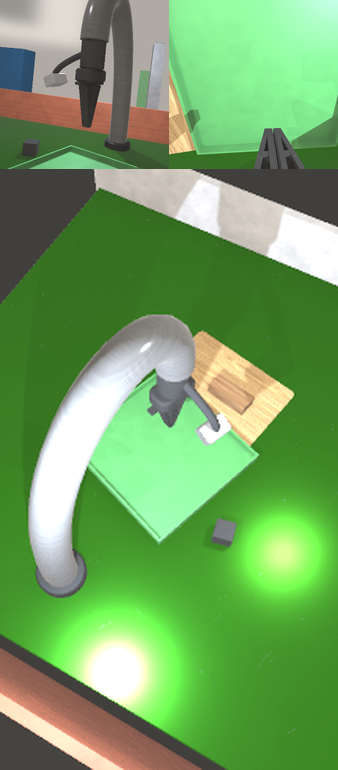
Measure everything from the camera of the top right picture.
The remaining forward travel before the fingers are even with the tray is 12.3 cm.
Going by the hand-eye camera, the hand must shift toward the tray up.
